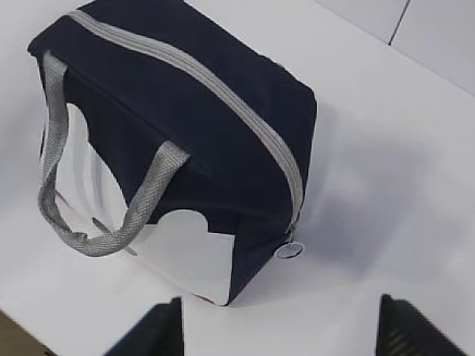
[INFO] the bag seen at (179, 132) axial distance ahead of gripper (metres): 0.24
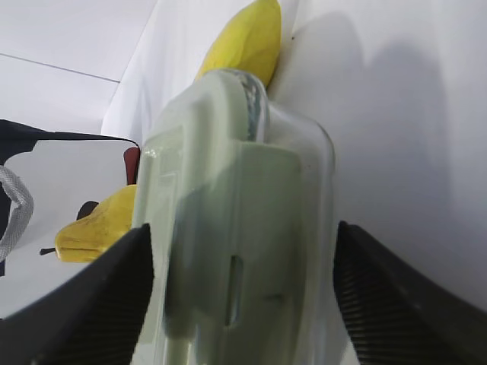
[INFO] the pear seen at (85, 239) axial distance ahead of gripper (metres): 0.14
